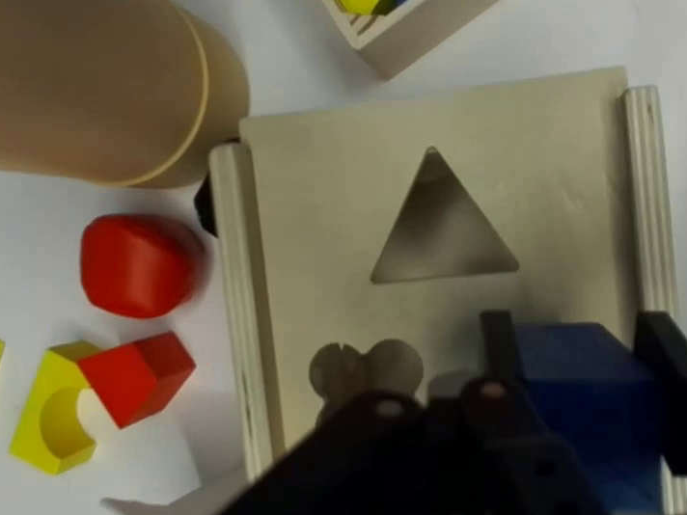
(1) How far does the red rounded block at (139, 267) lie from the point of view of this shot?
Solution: 35.2 centimeters or so.
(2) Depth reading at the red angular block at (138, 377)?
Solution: I'd say 35.4 centimeters.
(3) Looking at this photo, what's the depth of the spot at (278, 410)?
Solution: Roughly 24.0 centimeters from the viewpoint.
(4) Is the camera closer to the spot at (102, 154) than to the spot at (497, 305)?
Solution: No
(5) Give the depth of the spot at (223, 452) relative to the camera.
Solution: Depth: 38.9 centimeters.
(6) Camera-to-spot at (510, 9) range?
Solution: 34.0 centimeters or so.
